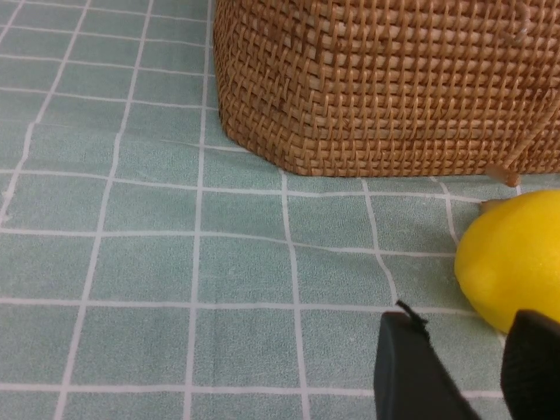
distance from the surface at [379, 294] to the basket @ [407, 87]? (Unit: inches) 4.2 in.
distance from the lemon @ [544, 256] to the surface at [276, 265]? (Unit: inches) 4.6 in.
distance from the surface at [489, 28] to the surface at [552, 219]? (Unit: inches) 3.9 in.
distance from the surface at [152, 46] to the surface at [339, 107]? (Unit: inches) 7.0 in.
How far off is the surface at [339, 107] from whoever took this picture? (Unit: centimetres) 27.5 cm.
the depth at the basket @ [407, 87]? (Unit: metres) 0.277 m.
